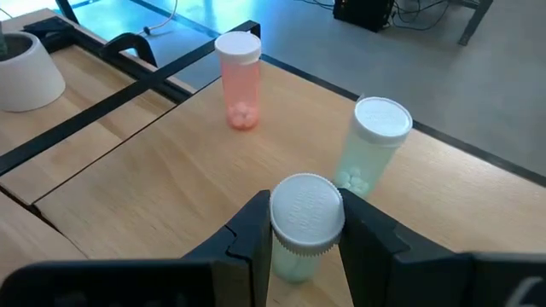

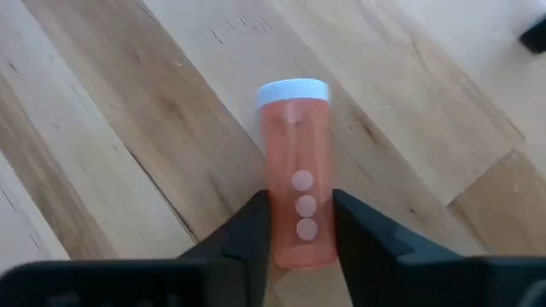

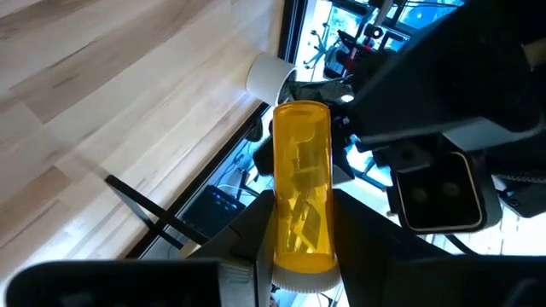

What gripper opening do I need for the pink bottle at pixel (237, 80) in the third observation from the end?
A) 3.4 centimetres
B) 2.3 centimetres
B)
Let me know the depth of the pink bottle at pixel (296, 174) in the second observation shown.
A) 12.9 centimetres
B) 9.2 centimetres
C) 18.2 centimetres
B)
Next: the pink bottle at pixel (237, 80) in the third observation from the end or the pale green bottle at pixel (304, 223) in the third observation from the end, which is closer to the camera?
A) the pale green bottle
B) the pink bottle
A)
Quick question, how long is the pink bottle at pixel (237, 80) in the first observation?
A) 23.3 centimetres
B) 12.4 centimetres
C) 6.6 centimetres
C)
